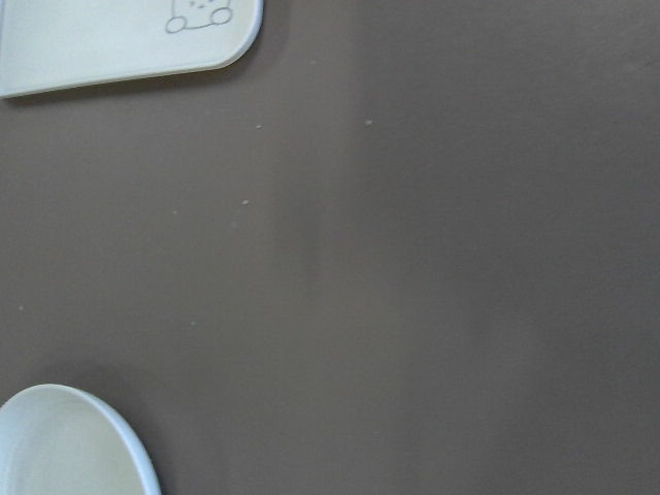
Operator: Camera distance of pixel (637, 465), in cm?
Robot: 22.6 centimeters
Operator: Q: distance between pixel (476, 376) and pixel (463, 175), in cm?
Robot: 11.1 centimeters
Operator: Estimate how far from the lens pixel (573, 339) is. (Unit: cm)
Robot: 24.0 centimeters
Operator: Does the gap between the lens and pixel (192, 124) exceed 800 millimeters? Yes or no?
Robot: no
